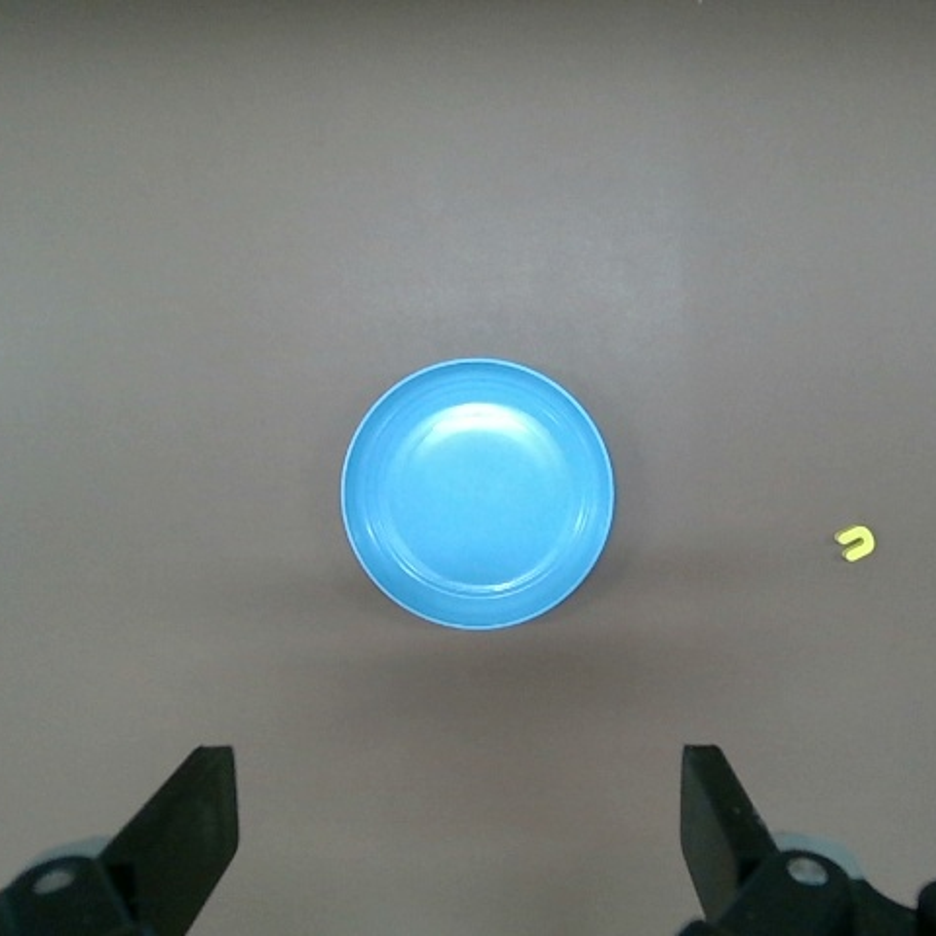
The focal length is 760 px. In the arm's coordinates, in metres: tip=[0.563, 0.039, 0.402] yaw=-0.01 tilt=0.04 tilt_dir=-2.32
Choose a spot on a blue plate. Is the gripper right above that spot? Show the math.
Blue plate: at (478, 492)
Where the gripper would land: (510, 495)
Error right in the image ≈ -0.024 m
Error up in the image ≈ 0.003 m
Image right, in the arm's axes = (cos(yaw), sin(yaw)) = (cos(-0.01), sin(-0.01)) = (1.000, -0.010)
Image up, in the arm's axes = (-sin(yaw), cos(yaw)) = (0.010, 1.000)
Move = error right × image right + error up × image up = -0.024 × (1.000, -0.010) + 0.003 × (0.010, 1.000) = (-0.024, 0.003) m
Goal = tip + move = (0.563, 0.039) + (-0.024, 0.003) = (0.539, 0.042) m
Length of the move = √((-0.024)² + 0.003²) = 0.024 m
Lined up (within 0.02 m)? 0.024 ≥ 0.02, so no
